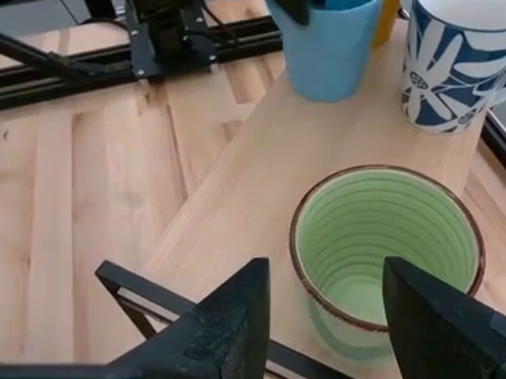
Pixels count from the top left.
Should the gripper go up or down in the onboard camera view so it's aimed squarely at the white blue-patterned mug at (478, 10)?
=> Up
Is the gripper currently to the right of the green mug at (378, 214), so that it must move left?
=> No
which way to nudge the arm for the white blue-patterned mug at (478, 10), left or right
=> Right
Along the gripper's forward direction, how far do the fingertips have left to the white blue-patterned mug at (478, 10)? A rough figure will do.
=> ~24 cm
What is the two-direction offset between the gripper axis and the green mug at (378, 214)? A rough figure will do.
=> Right: 4 cm, down: 4 cm
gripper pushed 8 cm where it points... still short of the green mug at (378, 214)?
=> Yes
